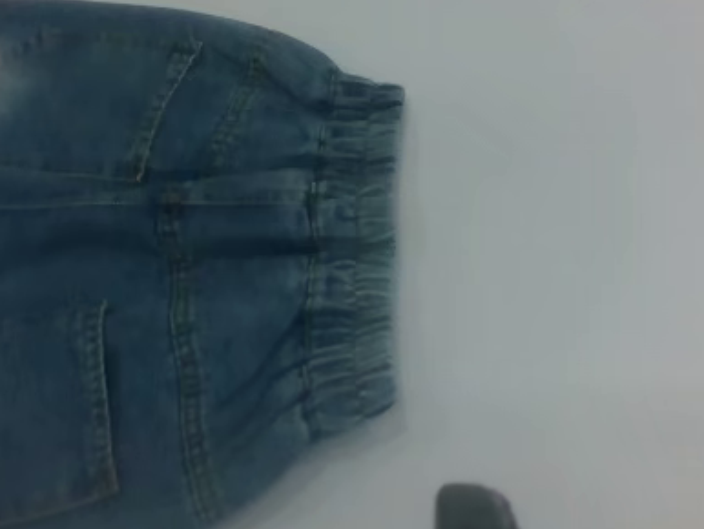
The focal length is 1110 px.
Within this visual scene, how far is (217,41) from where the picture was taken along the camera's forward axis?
0.65 metres

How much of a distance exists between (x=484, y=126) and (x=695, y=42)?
13.6cm

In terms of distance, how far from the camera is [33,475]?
48.2cm

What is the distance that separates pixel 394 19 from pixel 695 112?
188 mm

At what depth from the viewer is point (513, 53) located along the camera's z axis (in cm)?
65.6

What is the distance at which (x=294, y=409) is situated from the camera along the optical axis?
475mm

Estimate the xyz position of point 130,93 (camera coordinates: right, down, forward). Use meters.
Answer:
(-0.127, -0.098, 0.634)

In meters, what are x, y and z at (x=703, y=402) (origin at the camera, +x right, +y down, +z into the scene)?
(0.158, 0.062, 0.507)

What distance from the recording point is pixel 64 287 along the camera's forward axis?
546 millimetres

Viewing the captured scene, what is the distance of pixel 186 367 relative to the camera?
50.6cm

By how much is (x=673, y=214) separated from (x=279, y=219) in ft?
0.66

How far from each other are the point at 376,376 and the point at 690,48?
30.1 centimetres

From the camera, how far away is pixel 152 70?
643 mm

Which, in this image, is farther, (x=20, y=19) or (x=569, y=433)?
(x=20, y=19)

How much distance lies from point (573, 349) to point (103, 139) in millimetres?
281

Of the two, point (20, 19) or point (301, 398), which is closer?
point (301, 398)

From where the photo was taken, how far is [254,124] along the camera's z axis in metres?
0.60

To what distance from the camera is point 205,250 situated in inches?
21.57

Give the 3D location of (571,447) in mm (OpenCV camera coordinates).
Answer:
(97, 82, 497)

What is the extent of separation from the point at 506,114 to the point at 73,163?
0.24m
